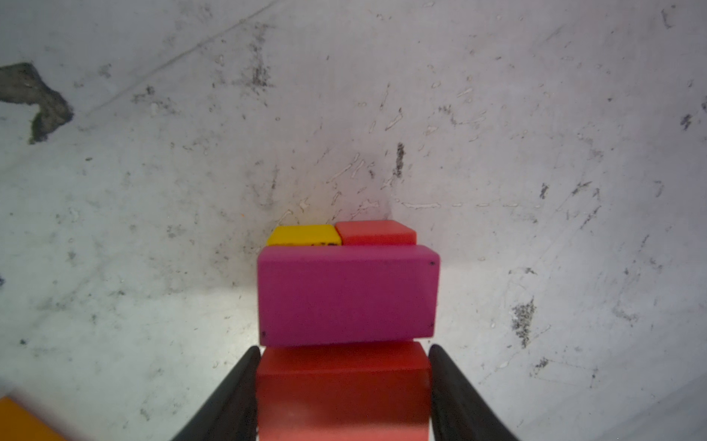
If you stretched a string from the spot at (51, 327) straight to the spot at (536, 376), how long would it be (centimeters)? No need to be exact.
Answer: 26 centimeters
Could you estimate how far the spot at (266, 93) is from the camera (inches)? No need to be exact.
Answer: 4 inches
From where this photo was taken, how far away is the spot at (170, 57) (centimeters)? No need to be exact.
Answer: 10 centimeters
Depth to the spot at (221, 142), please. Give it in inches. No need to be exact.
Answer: 4 inches
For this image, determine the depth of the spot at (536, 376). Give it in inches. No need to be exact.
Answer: 6 inches
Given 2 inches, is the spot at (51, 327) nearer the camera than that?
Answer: no
